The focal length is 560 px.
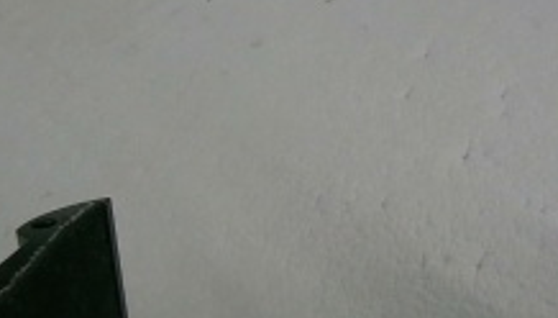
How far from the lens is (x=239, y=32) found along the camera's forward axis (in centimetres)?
19.6

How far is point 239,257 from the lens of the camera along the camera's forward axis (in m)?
0.14

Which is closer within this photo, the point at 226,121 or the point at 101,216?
the point at 101,216

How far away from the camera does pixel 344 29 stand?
19.1cm

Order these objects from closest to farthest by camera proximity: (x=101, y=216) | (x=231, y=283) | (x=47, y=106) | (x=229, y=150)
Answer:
(x=101, y=216), (x=231, y=283), (x=229, y=150), (x=47, y=106)

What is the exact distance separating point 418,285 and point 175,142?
0.270 ft

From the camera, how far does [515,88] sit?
166 mm

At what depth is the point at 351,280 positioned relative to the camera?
0.440 feet

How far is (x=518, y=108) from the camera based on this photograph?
16.0 centimetres

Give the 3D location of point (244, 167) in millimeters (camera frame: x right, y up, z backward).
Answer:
(-9, -3, -160)

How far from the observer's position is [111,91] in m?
0.19

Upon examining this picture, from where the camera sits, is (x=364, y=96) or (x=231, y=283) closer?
(x=231, y=283)

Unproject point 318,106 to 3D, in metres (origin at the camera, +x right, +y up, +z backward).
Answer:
(0.012, 0.016, -0.171)

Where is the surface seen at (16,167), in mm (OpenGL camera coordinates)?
(-77, -3, -170)

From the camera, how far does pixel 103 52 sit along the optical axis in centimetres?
19.8

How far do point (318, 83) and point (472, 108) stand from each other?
0.05 meters

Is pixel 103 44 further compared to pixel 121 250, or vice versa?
pixel 103 44

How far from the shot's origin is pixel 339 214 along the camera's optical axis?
0.15 meters

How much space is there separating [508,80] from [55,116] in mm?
141

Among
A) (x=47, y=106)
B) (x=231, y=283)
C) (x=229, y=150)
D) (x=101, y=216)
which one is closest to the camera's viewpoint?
(x=101, y=216)

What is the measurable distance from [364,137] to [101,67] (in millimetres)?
93

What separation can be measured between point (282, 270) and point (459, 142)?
0.06m

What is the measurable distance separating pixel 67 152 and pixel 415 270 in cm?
10.7
